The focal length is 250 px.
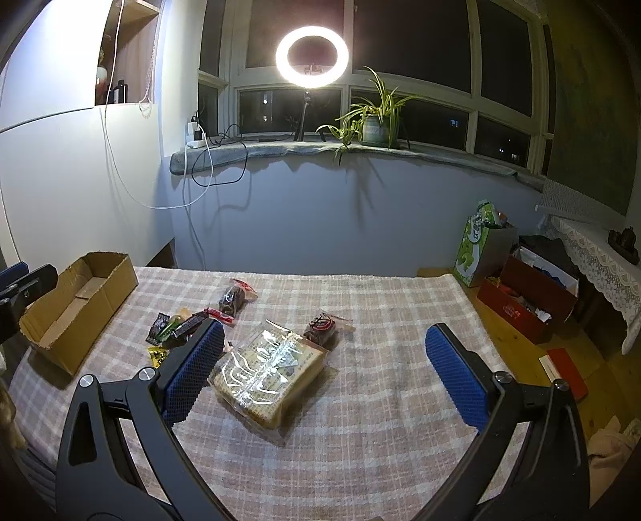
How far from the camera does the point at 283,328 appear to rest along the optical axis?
270mm

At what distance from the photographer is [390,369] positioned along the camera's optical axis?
26.8 cm

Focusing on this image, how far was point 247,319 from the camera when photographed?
1.119 ft

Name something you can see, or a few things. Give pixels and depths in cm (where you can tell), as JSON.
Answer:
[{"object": "small dark packet", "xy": [323, 331], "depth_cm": 29.4}, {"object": "ring light", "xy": [313, 56]}, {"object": "green bag", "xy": [481, 245], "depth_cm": 73.5}, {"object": "plant", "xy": [373, 116], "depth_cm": 67.5}, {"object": "red box", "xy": [529, 299], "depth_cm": 60.3}]

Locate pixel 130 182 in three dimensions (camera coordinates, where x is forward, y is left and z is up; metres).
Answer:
(0.555, 0.577, 0.214)

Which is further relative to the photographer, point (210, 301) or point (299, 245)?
point (299, 245)

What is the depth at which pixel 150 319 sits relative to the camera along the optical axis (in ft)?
1.033

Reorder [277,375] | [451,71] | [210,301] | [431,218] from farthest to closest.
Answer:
[451,71]
[431,218]
[210,301]
[277,375]

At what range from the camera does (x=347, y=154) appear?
2.381 feet

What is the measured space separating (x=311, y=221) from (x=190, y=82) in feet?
2.655

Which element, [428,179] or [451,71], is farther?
[451,71]

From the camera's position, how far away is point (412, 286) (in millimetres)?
422

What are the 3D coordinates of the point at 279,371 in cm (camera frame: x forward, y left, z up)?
(22.8, 4.3, -12.0)

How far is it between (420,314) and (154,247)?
835mm

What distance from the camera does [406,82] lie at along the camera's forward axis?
47.30 inches

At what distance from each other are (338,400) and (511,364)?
611mm

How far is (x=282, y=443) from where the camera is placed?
0.185 meters

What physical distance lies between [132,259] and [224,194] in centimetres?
38.4
